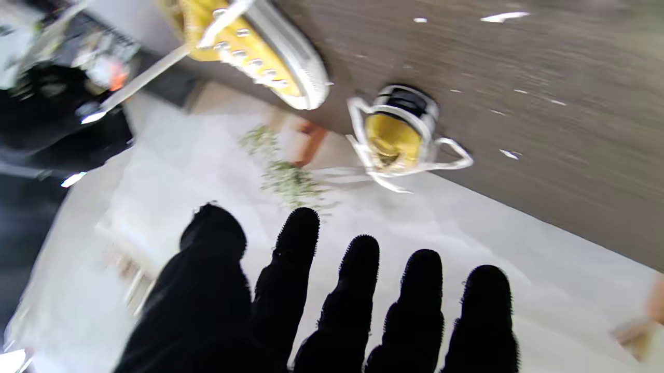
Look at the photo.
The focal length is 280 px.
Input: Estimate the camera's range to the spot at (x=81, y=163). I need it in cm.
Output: 23.2 cm
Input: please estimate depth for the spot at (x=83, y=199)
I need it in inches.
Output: 33.4 in
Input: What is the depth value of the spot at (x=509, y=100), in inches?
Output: 8.8 in
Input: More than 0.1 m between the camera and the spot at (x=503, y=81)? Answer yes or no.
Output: yes
